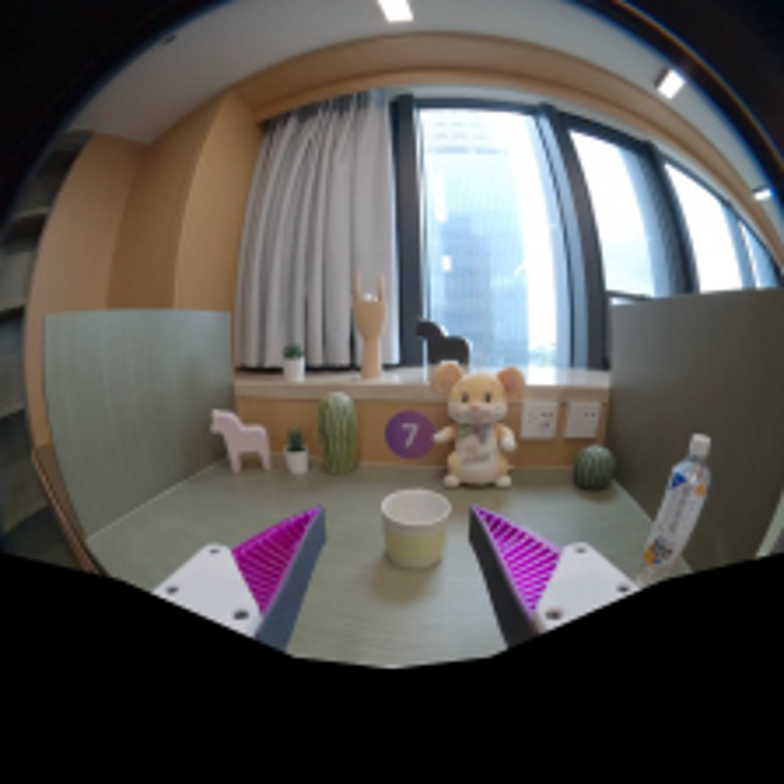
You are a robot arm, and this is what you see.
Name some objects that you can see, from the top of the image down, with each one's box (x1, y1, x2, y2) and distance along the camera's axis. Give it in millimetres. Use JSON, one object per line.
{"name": "gray curtain", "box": [234, 91, 399, 368], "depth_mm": 944}
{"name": "wooden hand model", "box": [354, 273, 385, 378], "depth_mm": 781}
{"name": "black horse figurine", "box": [416, 318, 469, 368], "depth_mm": 731}
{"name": "small potted plant", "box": [284, 343, 304, 382], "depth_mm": 755}
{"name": "green cactus", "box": [284, 343, 304, 360], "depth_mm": 757}
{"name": "mouse plush toy", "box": [430, 360, 525, 486], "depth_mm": 565}
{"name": "round green cactus", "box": [318, 392, 357, 472], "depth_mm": 650}
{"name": "white wall socket", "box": [522, 399, 560, 441], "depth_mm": 644}
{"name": "white wall socket", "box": [564, 402, 602, 438], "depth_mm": 625}
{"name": "purple round sticker", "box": [385, 410, 434, 458], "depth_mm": 712}
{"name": "pink horse figurine", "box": [210, 410, 270, 472], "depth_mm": 659}
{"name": "small potted plant", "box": [284, 427, 308, 476], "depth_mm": 665}
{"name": "green cactus", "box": [287, 427, 304, 452], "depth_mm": 678}
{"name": "round green cactus", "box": [574, 444, 616, 490], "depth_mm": 512}
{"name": "white paper cup", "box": [382, 490, 452, 567], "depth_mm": 430}

